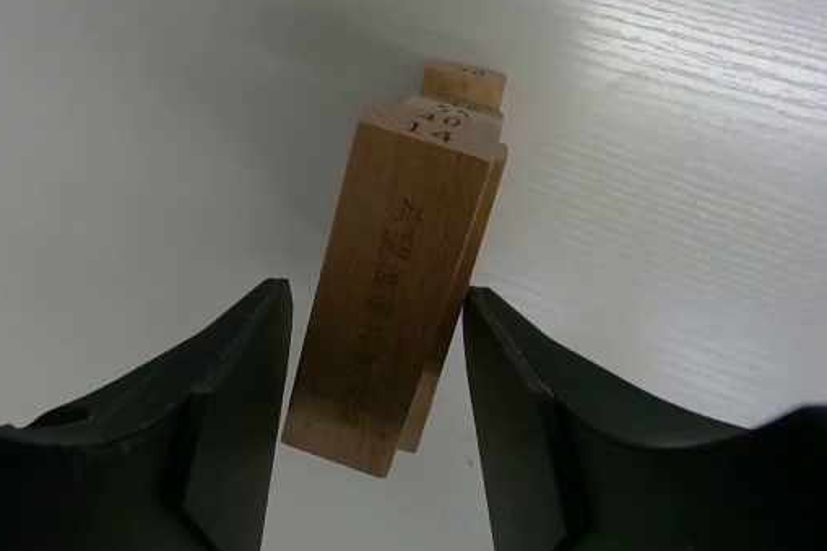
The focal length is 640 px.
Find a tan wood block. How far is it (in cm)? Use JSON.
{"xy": [416, 169], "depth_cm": 11.2}
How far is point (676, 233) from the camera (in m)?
0.21
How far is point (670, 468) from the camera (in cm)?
4.5
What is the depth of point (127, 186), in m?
0.24
